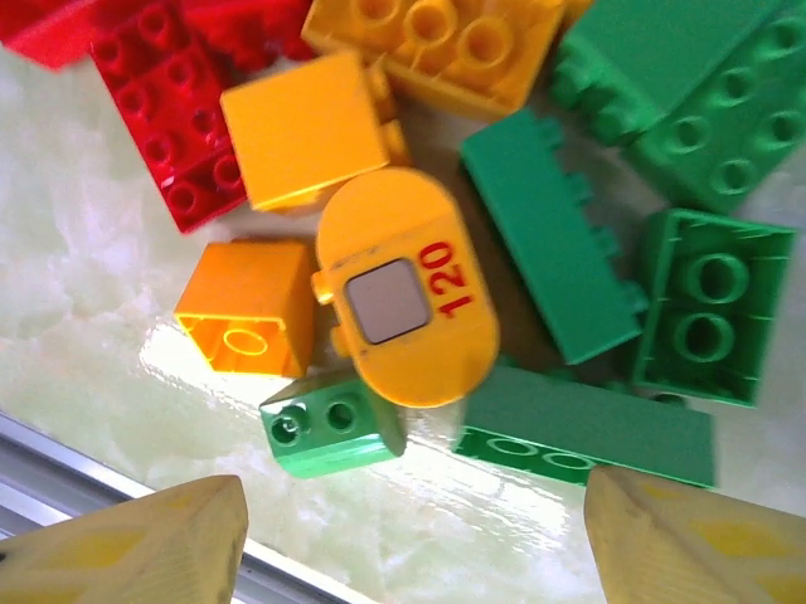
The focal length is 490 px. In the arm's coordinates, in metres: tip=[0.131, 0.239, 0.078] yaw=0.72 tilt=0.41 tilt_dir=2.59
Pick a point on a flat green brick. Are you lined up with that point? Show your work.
Flat green brick: pixel (587, 427)
Spot straight below the gripper: (441, 406)
Gap right in the picture ≈ 0.040 m
Gap up in the picture ≈ 0.003 m
Picture right, in the arm's axes = (cos(yaw), sin(yaw)) = (cos(0.72), sin(0.72)) = (0.752, 0.659)
Picture up, in the arm's axes = (-sin(yaw), cos(yaw)) = (-0.659, 0.752)
Move = gap right · picture right + gap up · picture up = 0.040 · (0.752, 0.659) + 0.003 · (-0.659, 0.752) = (0.028, 0.029) m
Target = tip + move = (0.131, 0.239) + (0.028, 0.029) = (0.159, 0.268) m
Length of the move = √(0.028² + 0.029²) = 0.040 m
Lined up (within 0.02 m)? 0.040 ≥ 0.02, so no
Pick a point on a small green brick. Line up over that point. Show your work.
Small green brick: pixel (329, 427)
Spot straight below the gripper: (441, 406)
Gap right in the picture ≈ -0.026 m
Gap up in the picture ≈ 0.003 m
Picture right, in the arm's axes = (cos(yaw), sin(yaw)) = (cos(0.72), sin(0.72)) = (0.752, 0.659)
Picture up, in the arm's axes = (-sin(yaw), cos(yaw)) = (-0.659, 0.752)
Move = gap right · picture right + gap up · picture up = -0.026 · (0.752, 0.659) + 0.003 · (-0.659, 0.752) = (-0.022, -0.015) m
Target = tip + move = (0.131, 0.239) + (-0.022, -0.015) = (0.109, 0.224) m
Length of the move = √((-0.022)² + (-0.015)²) = 0.027 m
Lined up before the move (within 0.02 m)? 0.027 ≥ 0.02, so no
